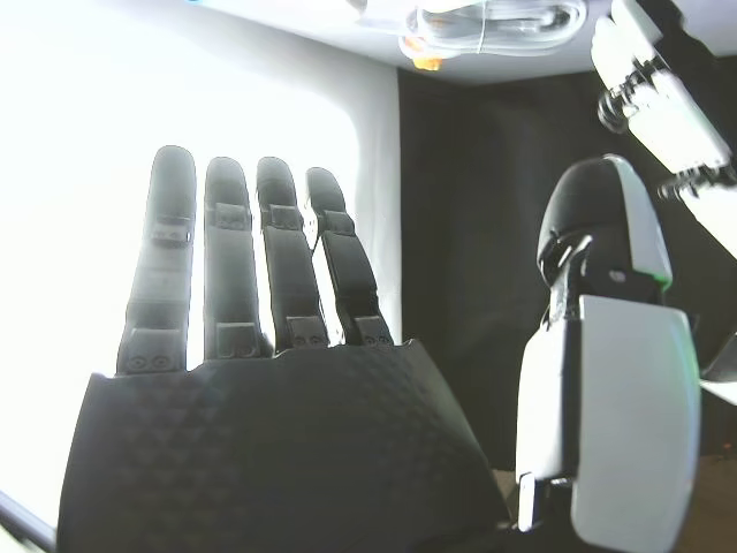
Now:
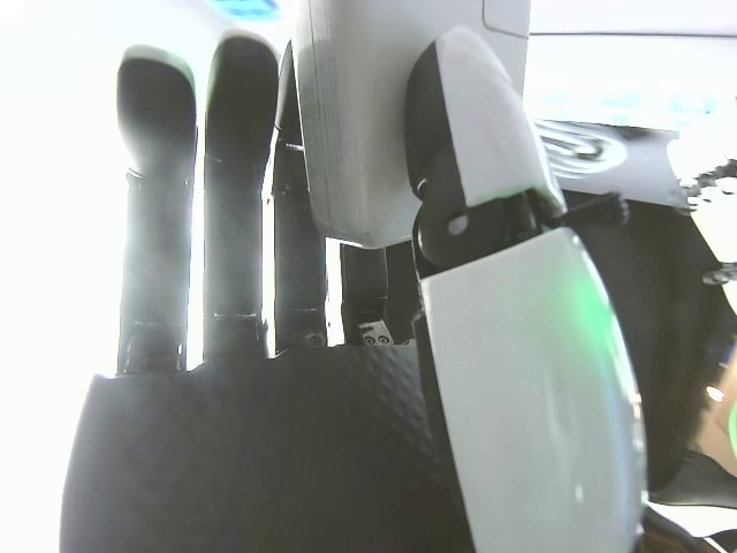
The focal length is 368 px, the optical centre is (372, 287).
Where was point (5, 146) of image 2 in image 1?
[71, 170]
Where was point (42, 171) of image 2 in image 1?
[100, 181]
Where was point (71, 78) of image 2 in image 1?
[99, 106]
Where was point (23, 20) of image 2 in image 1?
[55, 72]
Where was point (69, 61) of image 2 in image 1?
[94, 93]
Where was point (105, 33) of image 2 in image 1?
[112, 63]
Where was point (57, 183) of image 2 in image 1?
[112, 188]
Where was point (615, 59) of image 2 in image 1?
out of view
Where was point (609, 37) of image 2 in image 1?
out of view
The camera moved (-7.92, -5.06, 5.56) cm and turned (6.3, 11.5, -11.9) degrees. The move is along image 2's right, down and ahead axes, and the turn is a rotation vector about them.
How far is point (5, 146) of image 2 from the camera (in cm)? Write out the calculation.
Same point in image 1: (71, 170)
Lens distortion: too large to triangulate
Depth: about 28.6 cm
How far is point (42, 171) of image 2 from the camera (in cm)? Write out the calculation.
Same point in image 1: (100, 181)
Lens distortion: too large to triangulate
Depth: about 30.7 cm
